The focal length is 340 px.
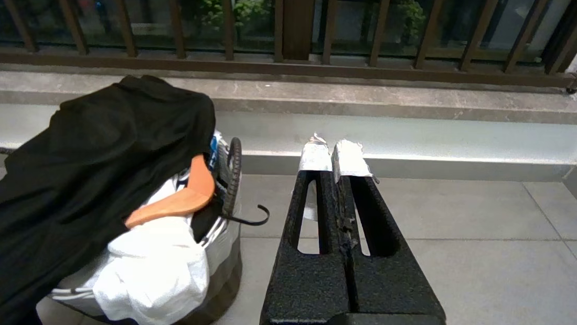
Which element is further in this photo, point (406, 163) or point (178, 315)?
point (406, 163)

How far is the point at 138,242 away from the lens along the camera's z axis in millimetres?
426

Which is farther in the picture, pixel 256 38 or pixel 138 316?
pixel 256 38

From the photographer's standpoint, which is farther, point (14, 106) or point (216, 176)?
point (14, 106)

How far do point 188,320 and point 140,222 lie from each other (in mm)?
244

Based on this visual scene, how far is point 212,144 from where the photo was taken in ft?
1.92

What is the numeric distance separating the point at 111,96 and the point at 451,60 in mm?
816

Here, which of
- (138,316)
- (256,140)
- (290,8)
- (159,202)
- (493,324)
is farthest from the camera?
(256,140)

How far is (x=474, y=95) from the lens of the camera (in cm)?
86.3

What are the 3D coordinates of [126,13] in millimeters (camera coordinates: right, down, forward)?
(-385, -353, 822)

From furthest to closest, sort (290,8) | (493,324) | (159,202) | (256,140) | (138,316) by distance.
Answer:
(256,140) > (290,8) > (493,324) > (159,202) > (138,316)

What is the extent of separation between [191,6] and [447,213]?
847 mm

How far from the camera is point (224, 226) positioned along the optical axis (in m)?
0.48

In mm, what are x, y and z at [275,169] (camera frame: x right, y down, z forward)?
(-36, 21, 1000)

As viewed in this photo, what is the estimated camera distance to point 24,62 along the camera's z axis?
34.73 inches

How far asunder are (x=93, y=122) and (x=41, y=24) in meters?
0.54

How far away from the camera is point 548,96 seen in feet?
2.83

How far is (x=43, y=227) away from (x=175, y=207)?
16.3cm

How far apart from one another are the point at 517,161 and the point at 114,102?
1.03 meters

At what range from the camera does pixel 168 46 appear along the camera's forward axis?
90.4 centimetres

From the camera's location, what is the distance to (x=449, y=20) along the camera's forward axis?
0.83 metres

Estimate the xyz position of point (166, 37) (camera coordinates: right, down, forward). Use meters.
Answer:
(-0.314, -0.323, 0.888)

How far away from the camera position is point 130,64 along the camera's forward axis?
87.7cm
